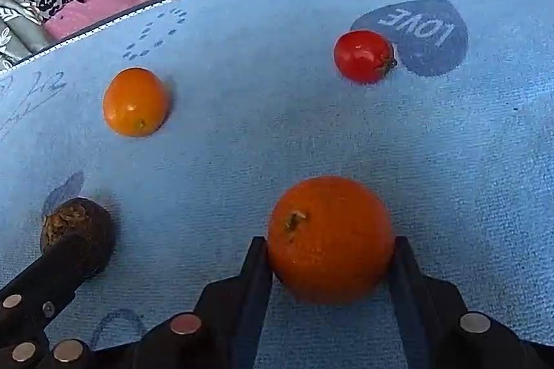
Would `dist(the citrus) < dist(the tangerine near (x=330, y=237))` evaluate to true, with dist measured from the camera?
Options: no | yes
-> no
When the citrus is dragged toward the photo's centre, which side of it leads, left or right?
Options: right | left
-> right
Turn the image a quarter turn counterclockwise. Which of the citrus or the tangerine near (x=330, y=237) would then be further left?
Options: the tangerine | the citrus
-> the citrus
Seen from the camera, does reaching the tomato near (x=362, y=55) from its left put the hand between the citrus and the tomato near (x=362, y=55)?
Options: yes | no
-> yes
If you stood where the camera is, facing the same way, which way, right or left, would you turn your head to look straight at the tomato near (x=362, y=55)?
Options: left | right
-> right
